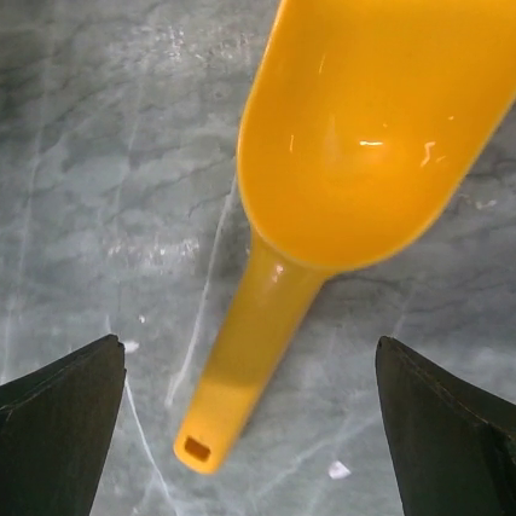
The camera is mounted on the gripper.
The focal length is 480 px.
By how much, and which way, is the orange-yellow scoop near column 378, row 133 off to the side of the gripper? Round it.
Right: 4 centimeters

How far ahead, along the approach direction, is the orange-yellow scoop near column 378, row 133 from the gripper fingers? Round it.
4 centimeters

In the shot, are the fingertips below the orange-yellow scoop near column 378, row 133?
Yes

